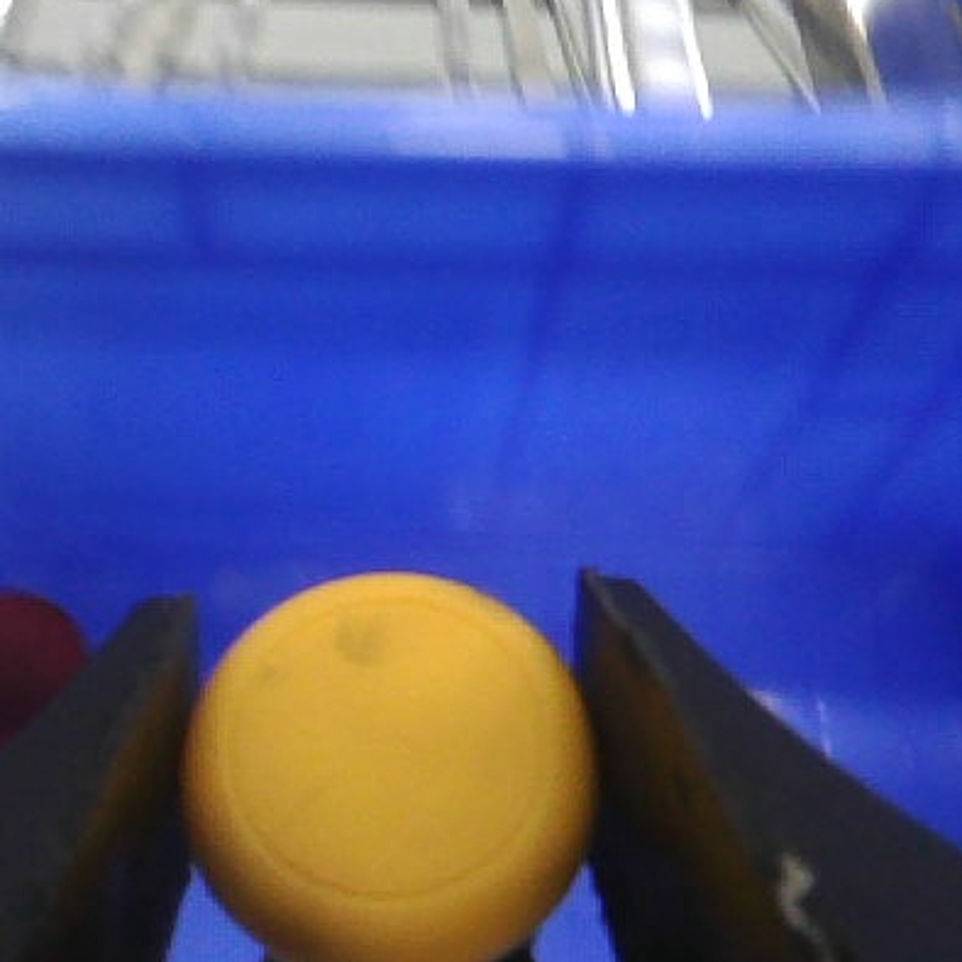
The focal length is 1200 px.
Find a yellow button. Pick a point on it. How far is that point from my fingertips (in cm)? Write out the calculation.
Where the fingertips would meet: pixel (394, 680), depth ≈ 11.7 cm
Yellow button: pixel (389, 745), depth ≈ 10.6 cm
Ahead = object depth - fingertip depth = 10.6 - 11.7 = -1.1 cm
Right of the fingertips ≈ -0.1 cm
Down from the fingertips ≈ 0.3 cm
Straight-line distance = sqrt(ahead^2 + right^2 + down^2) = sqrt((-1.1)^2 + (-0.1)^2 + 0.3^2) = 1.1 cm
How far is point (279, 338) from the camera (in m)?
0.259
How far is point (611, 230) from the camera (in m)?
0.233
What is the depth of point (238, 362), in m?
0.267
